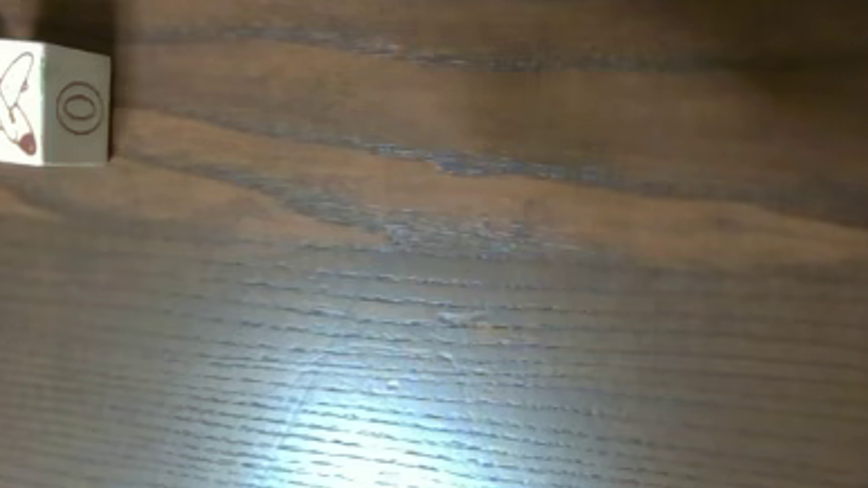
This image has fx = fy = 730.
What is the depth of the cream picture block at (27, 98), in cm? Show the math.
Actual size ~ 3.0 cm
Edge pixels: (22, 162), (32, 41)
Size in pixels = sqrt((32 - 22)**2 + (162 - 41)**2) = 121 px
Depth = focal length * actual size / size in pixels = 730 * 3.0 / 121 = 18.1 cm
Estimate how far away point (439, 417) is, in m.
0.200
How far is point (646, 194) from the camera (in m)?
0.176
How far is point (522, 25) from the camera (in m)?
0.177
